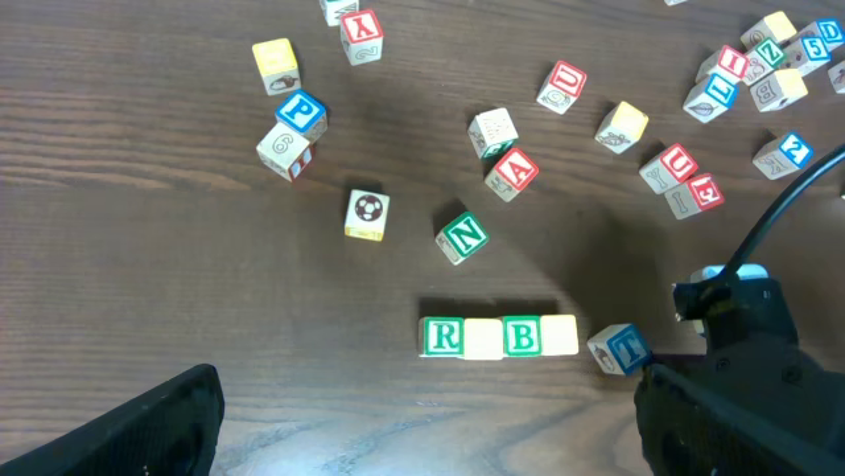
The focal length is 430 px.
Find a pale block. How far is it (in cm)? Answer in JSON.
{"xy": [362, 35], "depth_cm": 36.6}
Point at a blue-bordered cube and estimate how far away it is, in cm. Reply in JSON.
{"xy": [300, 113], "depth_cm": 34.0}
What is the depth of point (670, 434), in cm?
7.9
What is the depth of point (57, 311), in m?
0.306
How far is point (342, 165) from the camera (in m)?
0.367
